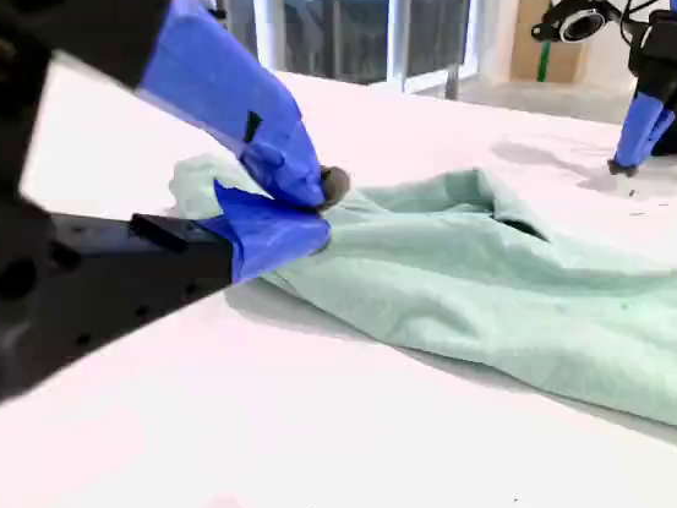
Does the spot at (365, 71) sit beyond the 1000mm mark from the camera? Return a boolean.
True

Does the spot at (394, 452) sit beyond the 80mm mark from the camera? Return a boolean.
True

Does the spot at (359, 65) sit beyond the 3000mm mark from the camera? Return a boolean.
False

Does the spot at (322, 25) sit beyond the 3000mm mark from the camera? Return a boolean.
False

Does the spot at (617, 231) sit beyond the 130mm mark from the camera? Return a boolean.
True

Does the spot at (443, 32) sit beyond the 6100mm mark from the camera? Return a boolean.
False

